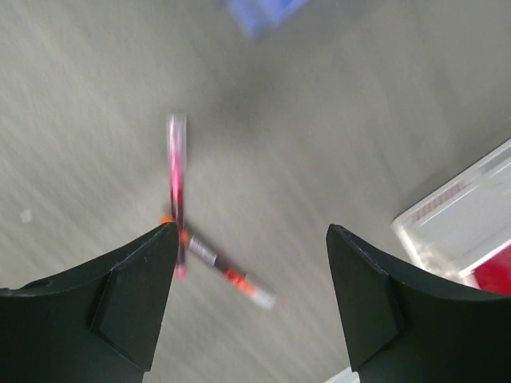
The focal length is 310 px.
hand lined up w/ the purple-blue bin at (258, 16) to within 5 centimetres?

yes

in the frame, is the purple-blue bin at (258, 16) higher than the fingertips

yes

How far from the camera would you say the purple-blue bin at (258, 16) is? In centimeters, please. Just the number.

22.6

